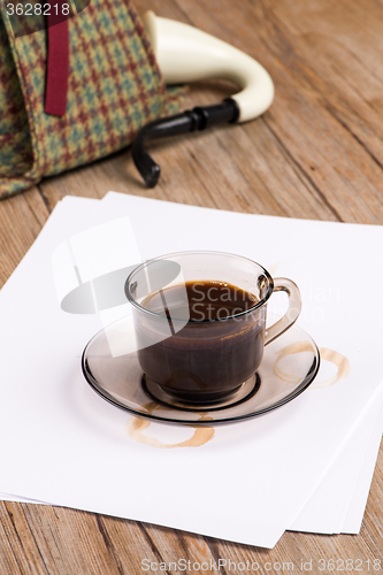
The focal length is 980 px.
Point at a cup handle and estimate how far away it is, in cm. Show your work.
Location: (290, 311)
Edge pixels: (273, 340), (291, 281)
Apparent size = sqrt((291 - 273)**2 + (340 - 281)**2) = 62 px
Physical size ~ 3.8 cm
Distance from the camera = focal length * physical size / apparent size = 980 * 3.8 / 62 = 60.1 cm
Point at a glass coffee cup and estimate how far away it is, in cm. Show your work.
Location: (204, 321)
Edge pixels: (139, 360), (289, 280)
Apparent size = sqrt((289 - 139)**2 + (360 - 280)**2) = 170 px
Physical size ~ 9.7 cm
Distance from the camera = focal length * physical size / apparent size = 980 * 9.7 / 170 = 55.9 cm
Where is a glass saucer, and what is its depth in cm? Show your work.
Location: (243, 404)
Edge pixels: (89, 383), (314, 376)
Apparent size = sqrt((314 - 89)**2 + (383 - 376)**2) = 225 px
Physical size ~ 13.4 cm
Distance from the camera = focal length * physical size / apparent size = 980 * 13.4 / 225 = 58.4 cm
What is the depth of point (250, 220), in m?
0.790
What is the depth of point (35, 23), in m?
0.803
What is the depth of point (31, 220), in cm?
80.4
